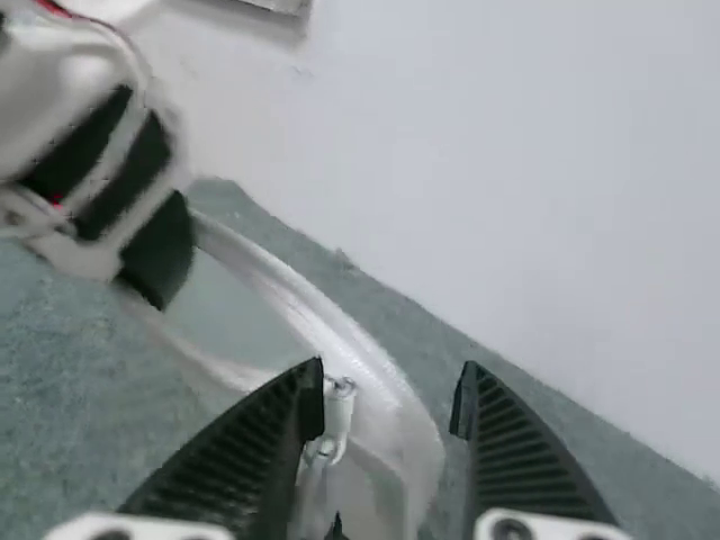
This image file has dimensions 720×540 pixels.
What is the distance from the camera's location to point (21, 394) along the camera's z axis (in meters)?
0.34

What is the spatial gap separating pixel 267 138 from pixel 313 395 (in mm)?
603

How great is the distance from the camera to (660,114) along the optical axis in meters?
0.39

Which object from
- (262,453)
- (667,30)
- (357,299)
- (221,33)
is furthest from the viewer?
(221,33)

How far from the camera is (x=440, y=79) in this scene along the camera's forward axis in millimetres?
494

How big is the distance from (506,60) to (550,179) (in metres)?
0.11

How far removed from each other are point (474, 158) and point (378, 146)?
11.7cm

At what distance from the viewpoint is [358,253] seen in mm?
624

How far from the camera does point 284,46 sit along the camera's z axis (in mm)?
608

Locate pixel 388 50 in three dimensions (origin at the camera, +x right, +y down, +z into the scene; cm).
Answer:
(1.7, -22.6, 52.1)

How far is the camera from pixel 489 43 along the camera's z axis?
456 millimetres

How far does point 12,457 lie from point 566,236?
1.452 feet

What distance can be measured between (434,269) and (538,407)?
0.18 metres

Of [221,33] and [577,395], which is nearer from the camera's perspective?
[577,395]

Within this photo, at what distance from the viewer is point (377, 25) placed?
0.52 m

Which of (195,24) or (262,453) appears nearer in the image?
(262,453)

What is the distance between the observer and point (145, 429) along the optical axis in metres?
0.34

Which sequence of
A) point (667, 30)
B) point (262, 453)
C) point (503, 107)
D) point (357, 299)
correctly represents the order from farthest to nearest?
point (357, 299) → point (503, 107) → point (667, 30) → point (262, 453)

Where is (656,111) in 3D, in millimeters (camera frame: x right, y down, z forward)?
(218, -122, 390)

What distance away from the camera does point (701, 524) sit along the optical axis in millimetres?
382

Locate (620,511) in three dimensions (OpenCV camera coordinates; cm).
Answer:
(18.4, 17.8, 37.6)

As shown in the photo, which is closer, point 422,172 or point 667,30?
point 667,30

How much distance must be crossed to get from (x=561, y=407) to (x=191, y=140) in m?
0.64
